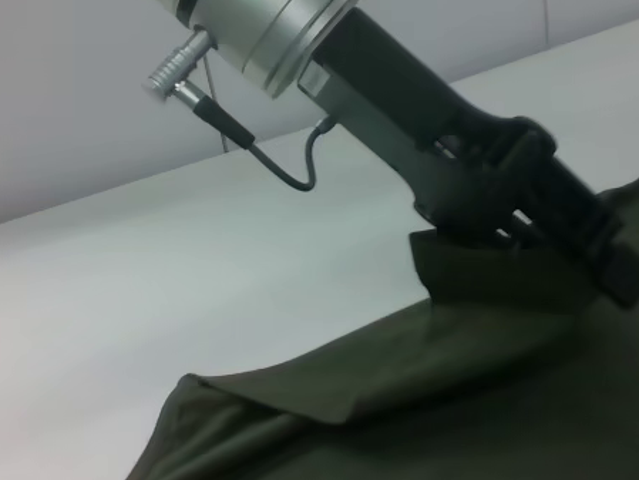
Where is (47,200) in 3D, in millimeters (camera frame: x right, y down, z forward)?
(-246, -36, 780)

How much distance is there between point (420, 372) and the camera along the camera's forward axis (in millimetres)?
416

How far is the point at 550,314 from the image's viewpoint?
423 mm

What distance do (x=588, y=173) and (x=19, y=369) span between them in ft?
1.33

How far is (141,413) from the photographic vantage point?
448 mm

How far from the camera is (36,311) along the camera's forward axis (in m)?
0.58

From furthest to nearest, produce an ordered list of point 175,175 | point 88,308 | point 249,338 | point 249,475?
point 175,175, point 88,308, point 249,338, point 249,475

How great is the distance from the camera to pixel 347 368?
428mm

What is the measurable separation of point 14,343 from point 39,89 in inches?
11.42

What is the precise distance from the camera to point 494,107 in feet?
2.60

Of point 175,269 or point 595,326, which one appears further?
point 175,269

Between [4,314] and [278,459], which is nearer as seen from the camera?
[278,459]

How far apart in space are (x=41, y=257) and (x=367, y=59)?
377 millimetres

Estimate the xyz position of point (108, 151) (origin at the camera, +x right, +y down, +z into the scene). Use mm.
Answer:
(-194, -82, 793)

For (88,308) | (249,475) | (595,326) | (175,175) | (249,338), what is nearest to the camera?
(249,475)

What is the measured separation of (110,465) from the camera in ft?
1.36

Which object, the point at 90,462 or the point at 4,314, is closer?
the point at 90,462

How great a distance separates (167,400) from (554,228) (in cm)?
20.7

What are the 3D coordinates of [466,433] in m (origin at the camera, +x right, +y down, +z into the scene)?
(0.063, 0.084, 0.379)

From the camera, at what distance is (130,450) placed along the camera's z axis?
0.42 m

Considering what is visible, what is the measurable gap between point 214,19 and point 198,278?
23.9 cm

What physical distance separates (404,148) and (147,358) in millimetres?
205

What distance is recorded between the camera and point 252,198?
0.69 m
